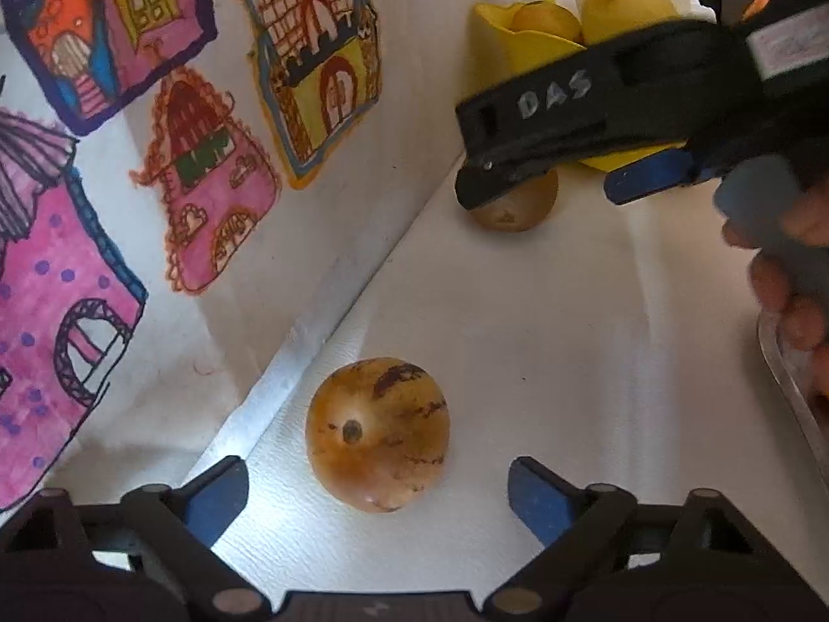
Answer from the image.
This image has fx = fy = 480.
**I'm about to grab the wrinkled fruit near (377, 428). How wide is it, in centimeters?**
4.5 centimeters

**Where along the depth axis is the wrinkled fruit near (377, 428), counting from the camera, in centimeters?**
14.0 centimeters

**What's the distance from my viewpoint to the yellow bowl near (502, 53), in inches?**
10.2 inches

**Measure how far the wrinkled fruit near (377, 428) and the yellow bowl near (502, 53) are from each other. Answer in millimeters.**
257 millimeters

